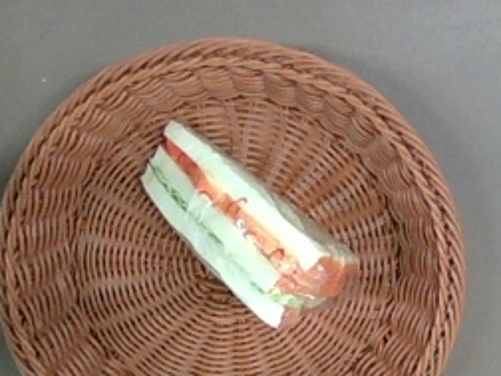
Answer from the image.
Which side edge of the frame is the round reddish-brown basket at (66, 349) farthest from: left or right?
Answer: Right.
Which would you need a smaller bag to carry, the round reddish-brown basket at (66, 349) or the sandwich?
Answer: The sandwich.
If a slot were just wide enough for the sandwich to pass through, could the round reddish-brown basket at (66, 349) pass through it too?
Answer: No.
